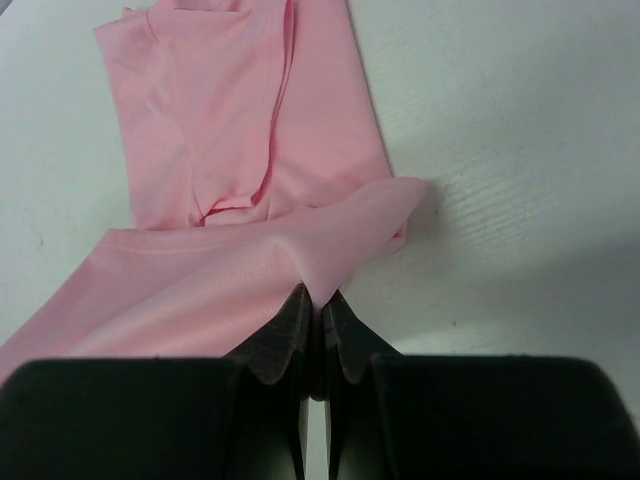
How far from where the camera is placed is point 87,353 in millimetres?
244

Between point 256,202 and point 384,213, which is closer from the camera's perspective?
point 384,213

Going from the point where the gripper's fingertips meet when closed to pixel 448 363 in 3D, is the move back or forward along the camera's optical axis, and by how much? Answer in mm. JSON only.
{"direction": "back", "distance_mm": 117}

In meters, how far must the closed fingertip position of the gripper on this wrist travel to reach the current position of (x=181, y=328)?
0.09

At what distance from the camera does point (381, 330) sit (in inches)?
10.13

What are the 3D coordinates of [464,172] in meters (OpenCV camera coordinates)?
(0.086, -0.039, 0.231)

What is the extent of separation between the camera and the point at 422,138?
241 millimetres

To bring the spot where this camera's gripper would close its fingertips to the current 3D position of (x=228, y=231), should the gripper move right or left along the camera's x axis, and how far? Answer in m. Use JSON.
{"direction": "left", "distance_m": 0.066}

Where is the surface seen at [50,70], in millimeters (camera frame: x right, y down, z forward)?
(-291, -183, 424)

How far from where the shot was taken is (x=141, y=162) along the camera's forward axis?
0.36 metres

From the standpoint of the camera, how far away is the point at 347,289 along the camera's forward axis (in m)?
0.27

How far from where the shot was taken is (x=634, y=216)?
0.19 metres

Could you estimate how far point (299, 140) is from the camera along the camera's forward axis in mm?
277

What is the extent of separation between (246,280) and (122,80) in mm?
299

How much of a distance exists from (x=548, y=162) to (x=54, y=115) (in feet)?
1.55

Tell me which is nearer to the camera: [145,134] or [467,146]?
[467,146]

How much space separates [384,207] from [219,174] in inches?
5.37

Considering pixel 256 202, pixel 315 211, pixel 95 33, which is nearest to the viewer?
pixel 315 211

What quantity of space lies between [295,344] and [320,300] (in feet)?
0.16

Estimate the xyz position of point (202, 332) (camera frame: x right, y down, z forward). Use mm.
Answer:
(-57, 46, 193)

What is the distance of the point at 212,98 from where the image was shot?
310mm

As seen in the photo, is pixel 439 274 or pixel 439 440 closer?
pixel 439 440

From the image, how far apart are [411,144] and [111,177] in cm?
29.3

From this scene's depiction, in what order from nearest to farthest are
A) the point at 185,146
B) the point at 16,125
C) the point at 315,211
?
the point at 315,211 → the point at 185,146 → the point at 16,125

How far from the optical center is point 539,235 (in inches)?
8.41

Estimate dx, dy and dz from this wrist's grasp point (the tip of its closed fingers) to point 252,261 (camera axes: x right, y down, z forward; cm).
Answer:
(-2.4, -0.9, 1.5)

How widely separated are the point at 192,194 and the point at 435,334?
215 millimetres
